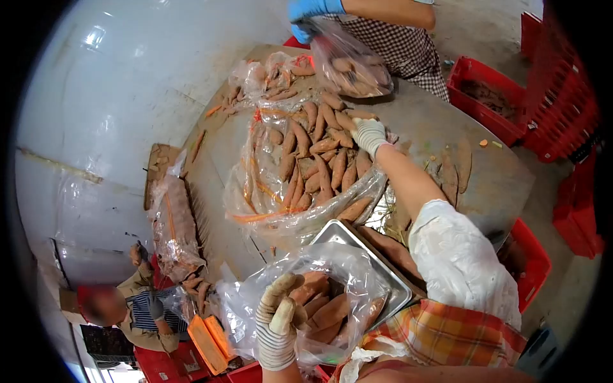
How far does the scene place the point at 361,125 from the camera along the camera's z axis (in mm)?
486

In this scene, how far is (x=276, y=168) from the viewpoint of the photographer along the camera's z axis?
2.361 feet

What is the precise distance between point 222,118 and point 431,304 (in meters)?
1.251

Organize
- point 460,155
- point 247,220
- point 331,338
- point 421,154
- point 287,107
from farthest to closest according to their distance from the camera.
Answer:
point 287,107 → point 247,220 → point 421,154 → point 460,155 → point 331,338

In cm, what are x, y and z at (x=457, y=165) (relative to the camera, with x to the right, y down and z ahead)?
(37.8, -6.7, 40.0)

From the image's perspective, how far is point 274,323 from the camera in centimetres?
21.5

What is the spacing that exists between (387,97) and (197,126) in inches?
50.72

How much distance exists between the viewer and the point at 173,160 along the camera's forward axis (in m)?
1.340

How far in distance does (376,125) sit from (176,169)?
4.457 feet

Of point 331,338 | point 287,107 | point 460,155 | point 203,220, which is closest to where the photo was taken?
point 331,338

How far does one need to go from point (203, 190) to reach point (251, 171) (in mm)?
438

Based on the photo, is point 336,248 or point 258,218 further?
point 258,218

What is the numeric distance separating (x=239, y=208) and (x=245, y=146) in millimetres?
271

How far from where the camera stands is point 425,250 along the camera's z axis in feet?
0.776

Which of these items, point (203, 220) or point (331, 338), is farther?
point (203, 220)

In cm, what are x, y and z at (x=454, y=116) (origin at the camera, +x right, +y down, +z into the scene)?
(42.5, -22.0, 43.5)

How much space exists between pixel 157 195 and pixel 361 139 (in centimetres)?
108.7

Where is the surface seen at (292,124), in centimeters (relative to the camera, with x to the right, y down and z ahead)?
(-6.8, -24.5, 69.9)

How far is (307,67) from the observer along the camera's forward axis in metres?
0.777

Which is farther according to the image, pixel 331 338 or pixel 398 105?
pixel 398 105

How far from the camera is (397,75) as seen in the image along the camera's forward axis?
54.6cm

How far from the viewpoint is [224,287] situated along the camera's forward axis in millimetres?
690

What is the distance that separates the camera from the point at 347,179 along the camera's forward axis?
52.8cm
